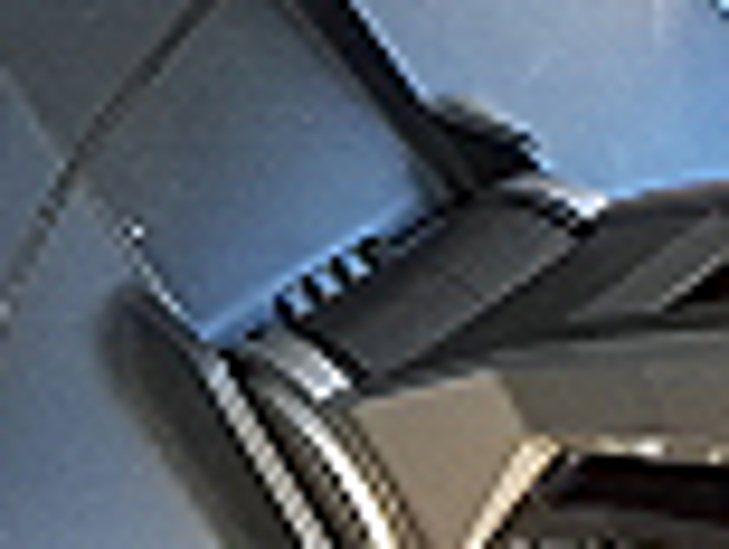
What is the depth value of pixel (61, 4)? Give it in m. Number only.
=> 0.456
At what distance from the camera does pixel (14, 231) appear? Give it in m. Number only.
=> 0.385
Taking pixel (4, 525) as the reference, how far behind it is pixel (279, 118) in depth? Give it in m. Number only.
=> 0.125
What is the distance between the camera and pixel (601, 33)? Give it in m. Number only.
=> 0.538
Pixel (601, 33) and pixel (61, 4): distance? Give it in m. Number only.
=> 0.315
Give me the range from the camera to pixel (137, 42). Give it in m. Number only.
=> 0.465
